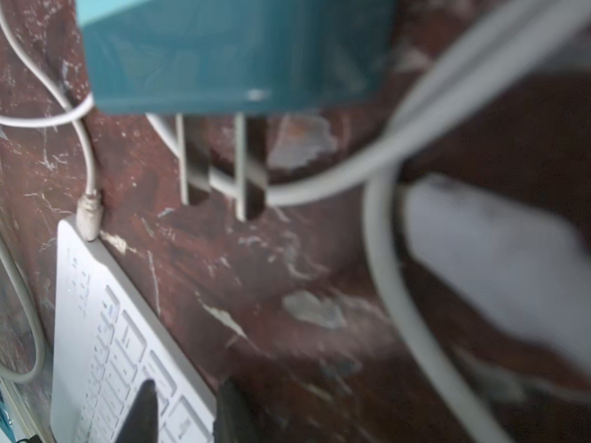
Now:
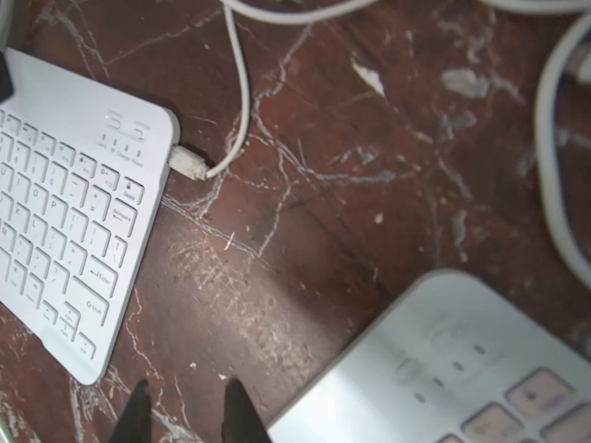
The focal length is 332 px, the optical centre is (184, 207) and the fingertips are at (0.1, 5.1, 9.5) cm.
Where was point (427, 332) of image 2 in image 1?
out of view
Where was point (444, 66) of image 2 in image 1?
[277, 288]
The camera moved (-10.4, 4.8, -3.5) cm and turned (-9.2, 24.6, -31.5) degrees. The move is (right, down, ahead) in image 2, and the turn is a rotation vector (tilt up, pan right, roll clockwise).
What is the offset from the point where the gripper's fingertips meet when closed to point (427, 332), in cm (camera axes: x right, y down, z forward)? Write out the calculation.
Match in image 1: out of view, so can't triangulate
Depth by eye ≈ 11.0 cm
Right of the camera ≈ 8.1 cm
Down from the camera ≈ 3.9 cm
Offset = (right, down, depth) - fingertips = (8.1, 3.9, 11.0) - (0.1, 5.1, 9.5) = (8.0, -1.2, 1.5) cm
If I closed now, would that point be between the fingertips? no
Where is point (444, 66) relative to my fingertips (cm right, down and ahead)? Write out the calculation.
Match in image 1: (277, 288)
Lens distortion: small
Corrected for the turn = (277, 288) rotated by (9.2, -24.6, 31.5) degrees = (98, 232)
Disparity in x = 98 - 444 = -346 px
Pixels from centre = 98 - 184 = -86 px
Depth = (focal length * move right - pixels from centre * move ahead) / disparity = (332 * (-10.4) - (-86) * (-3.5)) / (-346) = (-3452.8 - 301) / (-346) = -3753.8 / (-346) = 10.8 cm
Right of the camera ≈ 8.5 cm
Down from the camera ≈ -4.3 cm
Offset = (right, down, depth) - fingertips = (8.5, -4.3, 10.8) - (0.1, 5.1, 9.5) = (8.4, -9.4, 1.3) cm
If I closed now, would that point be between the fingertips? no
